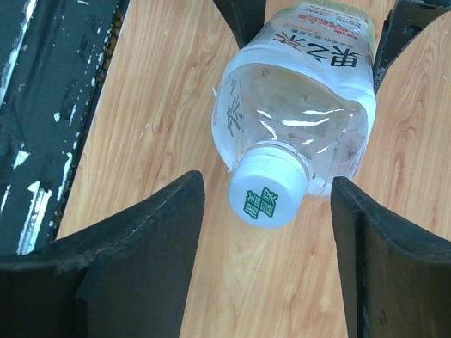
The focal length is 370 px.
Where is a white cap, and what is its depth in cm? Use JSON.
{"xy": [267, 187], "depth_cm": 14.7}
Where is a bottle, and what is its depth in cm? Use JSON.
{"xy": [293, 118], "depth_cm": 18.0}
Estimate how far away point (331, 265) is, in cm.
43.8
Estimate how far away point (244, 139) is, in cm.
18.9
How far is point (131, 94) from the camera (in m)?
0.34
